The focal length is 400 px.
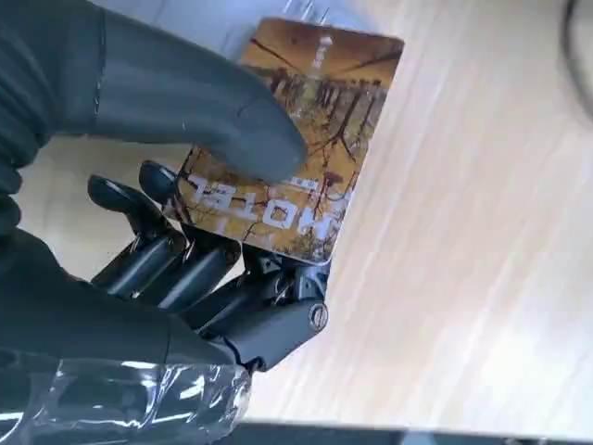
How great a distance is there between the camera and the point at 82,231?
175 mm

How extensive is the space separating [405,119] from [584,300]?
0.752 feet

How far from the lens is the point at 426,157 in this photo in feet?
0.742

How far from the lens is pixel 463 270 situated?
10.19 inches

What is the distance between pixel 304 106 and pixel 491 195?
16.7cm

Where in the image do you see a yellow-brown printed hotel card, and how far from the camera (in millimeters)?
(334,140), 130 millimeters

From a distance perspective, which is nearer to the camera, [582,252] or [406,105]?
[406,105]

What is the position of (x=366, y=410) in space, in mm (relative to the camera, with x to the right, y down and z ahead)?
(46, 123, 260)

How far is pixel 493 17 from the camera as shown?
21.7cm

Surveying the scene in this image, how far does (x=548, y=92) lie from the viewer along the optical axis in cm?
24.5

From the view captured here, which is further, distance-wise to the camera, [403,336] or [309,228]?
[403,336]

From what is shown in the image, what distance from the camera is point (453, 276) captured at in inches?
10.13

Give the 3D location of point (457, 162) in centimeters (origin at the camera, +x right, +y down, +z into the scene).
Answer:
(9.4, -3.5, 23.4)

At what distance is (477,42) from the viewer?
21.8 cm

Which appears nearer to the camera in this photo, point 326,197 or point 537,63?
point 326,197

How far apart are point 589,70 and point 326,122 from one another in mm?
224

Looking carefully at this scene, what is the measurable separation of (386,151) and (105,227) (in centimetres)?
14.4

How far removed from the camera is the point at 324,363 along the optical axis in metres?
0.238
